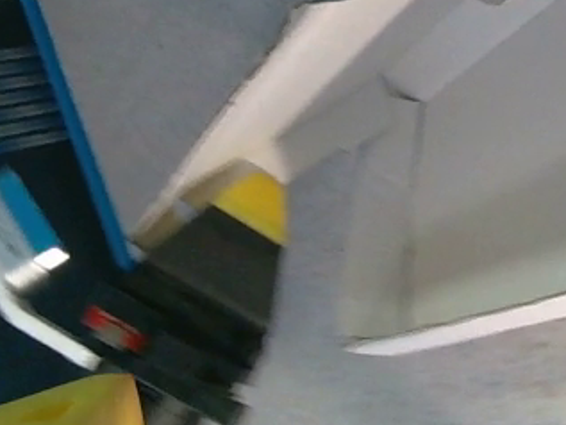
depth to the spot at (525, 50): 0.272 m.
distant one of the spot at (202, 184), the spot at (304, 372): The spot at (304, 372).
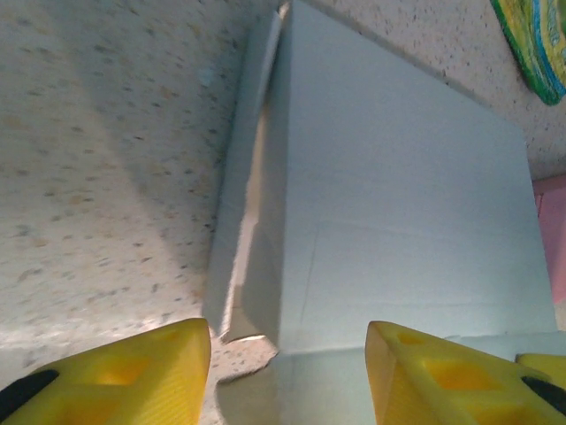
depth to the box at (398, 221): 0.147 m.
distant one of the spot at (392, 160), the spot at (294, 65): The spot at (392, 160).
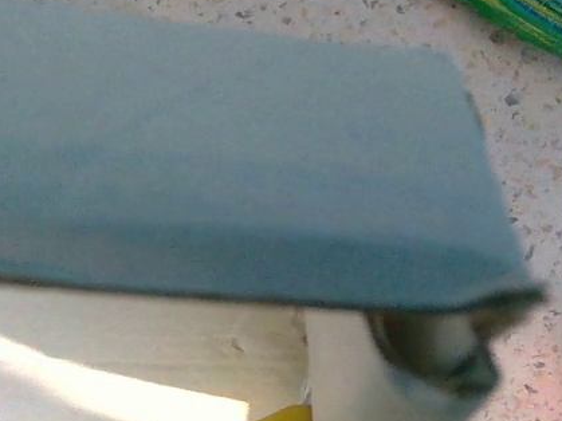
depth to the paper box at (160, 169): 0.099 m.
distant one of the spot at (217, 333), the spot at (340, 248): The spot at (217, 333).
